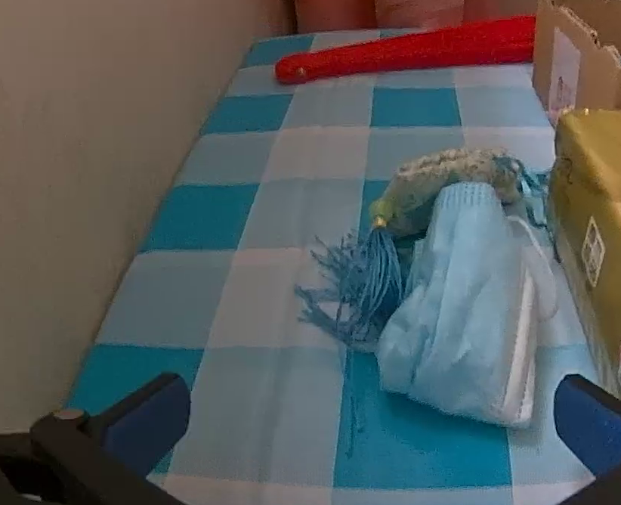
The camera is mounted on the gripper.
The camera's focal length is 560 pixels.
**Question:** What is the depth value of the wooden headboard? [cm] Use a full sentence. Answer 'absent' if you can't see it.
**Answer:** absent

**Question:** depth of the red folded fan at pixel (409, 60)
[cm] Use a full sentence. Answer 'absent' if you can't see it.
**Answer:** The red folded fan at pixel (409, 60) has a depth from the camera of 38.9 cm.

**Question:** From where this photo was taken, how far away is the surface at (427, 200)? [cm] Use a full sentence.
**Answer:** From the lens, the surface at (427, 200) is about 21.5 cm away.

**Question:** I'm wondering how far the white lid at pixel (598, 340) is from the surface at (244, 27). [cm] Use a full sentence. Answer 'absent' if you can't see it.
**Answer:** absent

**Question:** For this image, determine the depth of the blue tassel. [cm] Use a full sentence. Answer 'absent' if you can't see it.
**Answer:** From where the picture was taken, the blue tassel is about 21.5 cm away.

